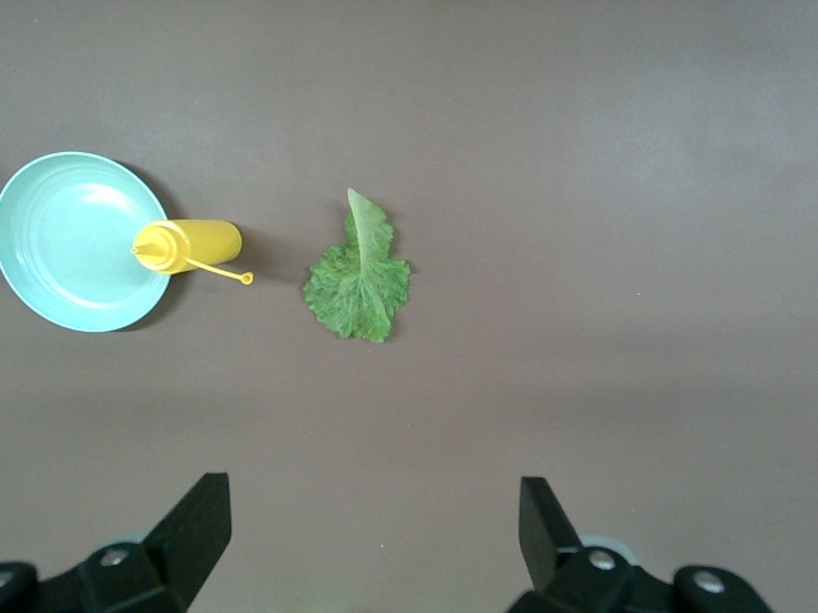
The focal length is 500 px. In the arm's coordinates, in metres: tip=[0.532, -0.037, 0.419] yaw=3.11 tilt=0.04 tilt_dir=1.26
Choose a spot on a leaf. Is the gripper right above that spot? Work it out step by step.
Leaf: at (355, 287)
Where the gripper would land: (403, 304)
Error right in the picture: about -0.054 m
Error up in the picture: about 0.021 m
Picture right, in the arm's axes = (cos(yaw), sin(yaw)) = (cos(3.11), sin(3.11)) = (-1.000, 0.032)
Picture up, in the arm's axes = (-sin(yaw), cos(yaw)) = (-0.032, -1.000)
Move = error right * picture right + error up * picture up = -0.054 * (-1.000, 0.032) + 0.021 * (-0.032, -1.000) = (0.053, -0.023) m
Goal = tip + move = (0.532, -0.037) + (0.053, -0.023) = (0.585, -0.060) m
Length of the move = sqrt(0.053^2 + (-0.023)^2) = 0.058 m
Lined up (within 0.02 m)? 0.058 >= 0.02, so no
